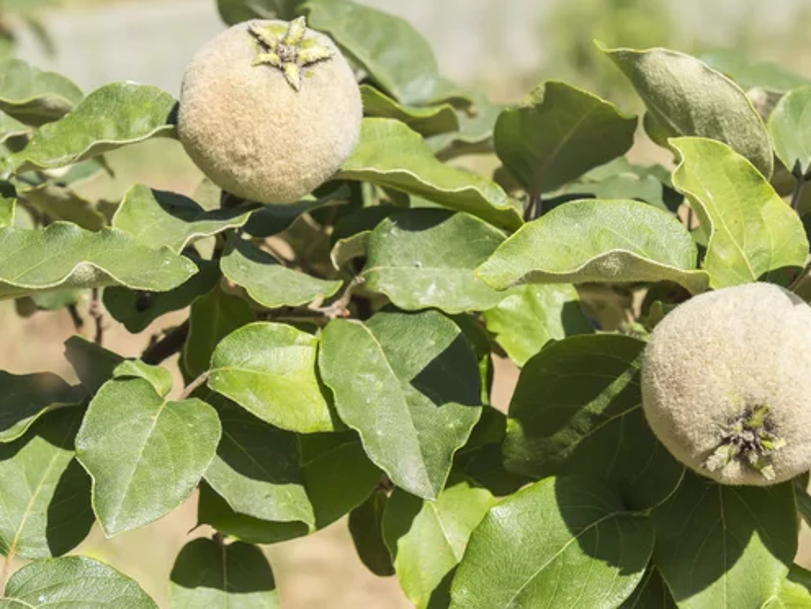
Roughly how far is the fuzzy quince fruit at [746, 385] from the green leaf at [597, 248] in the actual scene? (in inches) No need to be exact. Digits only. -> 3
camera to the green leaf at [597, 248] distance pls
(in inches) No need to be exact. Digits only. -> 24
What's the distance to the fuzzy quince fruit at [746, 385] from the camera position? (in inches) No need to be exact. Digits only. -> 22
I need to know: is the surface at [224, 72] over 40 in from the camera? -> No.
